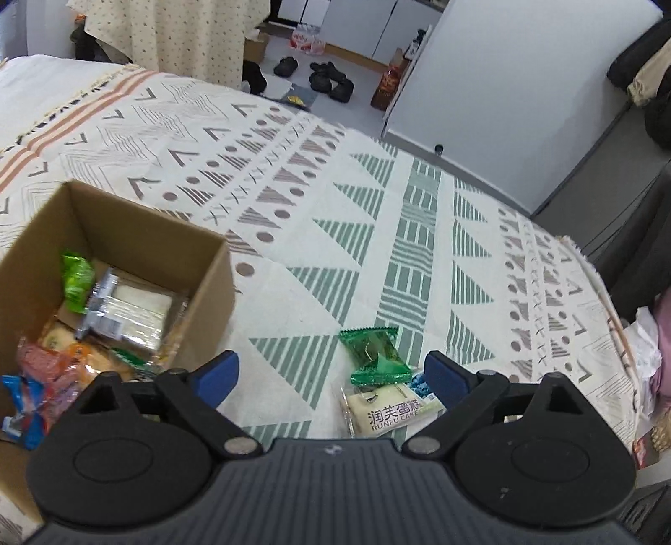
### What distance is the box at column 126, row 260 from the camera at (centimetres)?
Approx. 21.6 centimetres.

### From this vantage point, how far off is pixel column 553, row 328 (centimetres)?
Approx. 37.6 centimetres.

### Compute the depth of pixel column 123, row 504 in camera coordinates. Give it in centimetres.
Approx. 3.5 centimetres.

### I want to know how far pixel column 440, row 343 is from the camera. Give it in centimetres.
Approx. 30.7 centimetres.

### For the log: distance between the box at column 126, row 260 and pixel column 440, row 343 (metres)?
Approx. 0.308 metres.

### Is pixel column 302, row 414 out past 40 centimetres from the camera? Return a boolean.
False

